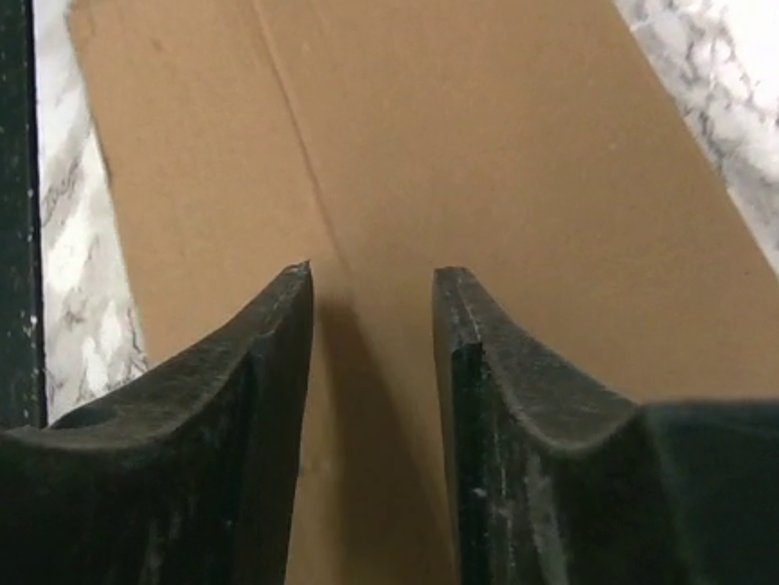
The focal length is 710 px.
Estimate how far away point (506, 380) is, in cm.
8.5
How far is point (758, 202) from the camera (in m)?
0.212
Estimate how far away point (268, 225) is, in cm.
16.6
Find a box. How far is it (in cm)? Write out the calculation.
Position in the image: (394, 103)
Edge pixels: (154, 359), (650, 70)
Span in the image = √((650 − 154)² + (359 − 70)²) = 574 px
Actual span ≈ 14.2 cm
Distance from the camera = focal length × actual span / span in the image = 710 × 14.2 / 574 = 17.6 cm
